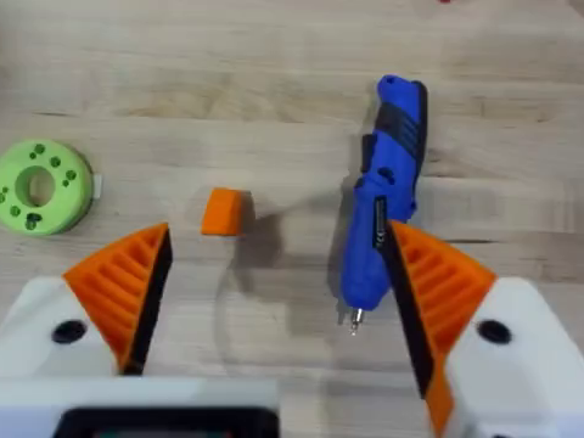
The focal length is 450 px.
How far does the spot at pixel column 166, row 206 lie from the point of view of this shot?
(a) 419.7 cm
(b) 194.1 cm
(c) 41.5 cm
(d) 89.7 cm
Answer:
(c) 41.5 cm
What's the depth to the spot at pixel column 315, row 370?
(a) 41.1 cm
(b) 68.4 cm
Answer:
(a) 41.1 cm
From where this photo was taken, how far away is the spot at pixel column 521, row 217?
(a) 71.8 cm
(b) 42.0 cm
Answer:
(b) 42.0 cm
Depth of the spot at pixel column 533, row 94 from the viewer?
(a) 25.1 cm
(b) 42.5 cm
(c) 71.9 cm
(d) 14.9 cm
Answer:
(b) 42.5 cm
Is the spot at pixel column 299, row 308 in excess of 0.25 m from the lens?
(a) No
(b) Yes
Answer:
(b) Yes
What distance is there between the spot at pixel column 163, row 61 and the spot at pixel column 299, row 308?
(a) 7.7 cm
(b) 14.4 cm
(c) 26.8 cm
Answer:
(c) 26.8 cm
